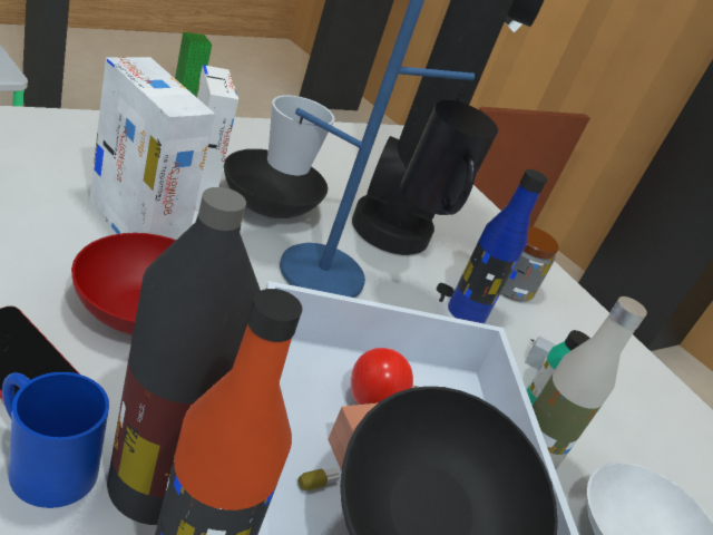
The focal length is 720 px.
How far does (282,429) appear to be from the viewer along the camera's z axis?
18.88 inches

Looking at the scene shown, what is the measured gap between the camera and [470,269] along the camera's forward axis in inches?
38.73

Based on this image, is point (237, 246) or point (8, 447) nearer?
point (237, 246)

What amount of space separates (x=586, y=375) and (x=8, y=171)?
785 mm

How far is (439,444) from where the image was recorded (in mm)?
688

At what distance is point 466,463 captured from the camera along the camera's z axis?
2.253ft

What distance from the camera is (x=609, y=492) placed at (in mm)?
805

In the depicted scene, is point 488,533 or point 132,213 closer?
point 488,533

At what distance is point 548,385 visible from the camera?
78.0 cm

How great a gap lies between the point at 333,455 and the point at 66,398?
270 millimetres

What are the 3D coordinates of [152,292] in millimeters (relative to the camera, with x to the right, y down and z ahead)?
(-143, 18, 504)

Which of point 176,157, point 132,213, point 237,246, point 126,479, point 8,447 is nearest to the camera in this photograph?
point 237,246

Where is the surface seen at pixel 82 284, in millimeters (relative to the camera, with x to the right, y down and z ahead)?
(-305, 19, 802)

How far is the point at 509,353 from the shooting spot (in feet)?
2.815

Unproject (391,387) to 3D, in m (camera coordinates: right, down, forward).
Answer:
(0.037, 0.128, 0.768)

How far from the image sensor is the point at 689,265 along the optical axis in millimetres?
2674

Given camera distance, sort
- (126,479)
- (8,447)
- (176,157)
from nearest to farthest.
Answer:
(126,479) < (8,447) < (176,157)

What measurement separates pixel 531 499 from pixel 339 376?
0.273 meters

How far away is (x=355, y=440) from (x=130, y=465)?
0.189 metres

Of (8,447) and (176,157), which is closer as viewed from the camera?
(8,447)

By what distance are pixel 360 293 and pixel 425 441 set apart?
0.342 m

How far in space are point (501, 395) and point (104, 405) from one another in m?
0.454

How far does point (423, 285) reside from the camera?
1060 millimetres
